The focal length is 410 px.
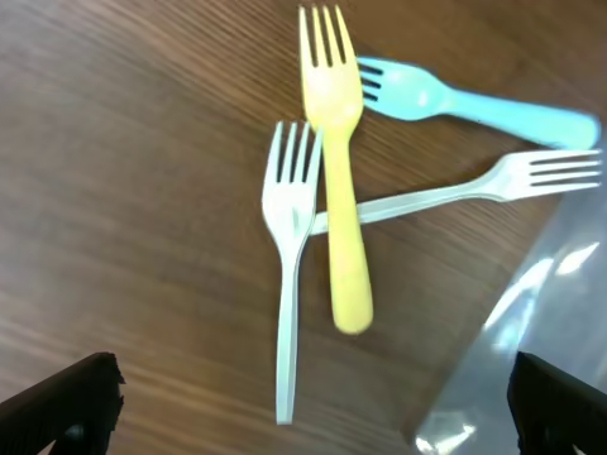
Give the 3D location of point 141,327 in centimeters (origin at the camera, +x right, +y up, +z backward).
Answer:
(-8.0, -4.9, -20.3)

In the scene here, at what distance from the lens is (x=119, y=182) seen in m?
0.186

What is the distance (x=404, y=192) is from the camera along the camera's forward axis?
0.216 metres

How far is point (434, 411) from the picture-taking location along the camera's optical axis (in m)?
0.255

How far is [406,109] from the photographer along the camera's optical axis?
0.201 meters

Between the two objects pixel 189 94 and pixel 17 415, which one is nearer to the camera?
pixel 17 415

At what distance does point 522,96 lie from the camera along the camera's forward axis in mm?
218

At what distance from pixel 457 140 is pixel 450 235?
0.052 m

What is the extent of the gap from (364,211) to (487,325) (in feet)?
0.372

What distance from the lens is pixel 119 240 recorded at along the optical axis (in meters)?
0.192

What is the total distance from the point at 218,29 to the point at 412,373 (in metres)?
0.213

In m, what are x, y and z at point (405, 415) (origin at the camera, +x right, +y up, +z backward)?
(0.063, -0.116, -0.251)

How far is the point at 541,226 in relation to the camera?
0.789ft

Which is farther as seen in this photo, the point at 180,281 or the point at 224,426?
the point at 224,426

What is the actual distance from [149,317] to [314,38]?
0.154 m

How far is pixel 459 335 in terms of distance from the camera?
0.246 m

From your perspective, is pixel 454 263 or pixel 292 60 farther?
pixel 454 263

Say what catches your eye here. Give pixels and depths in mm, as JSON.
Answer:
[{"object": "yellow fork", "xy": [338, 202], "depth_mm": 197}]
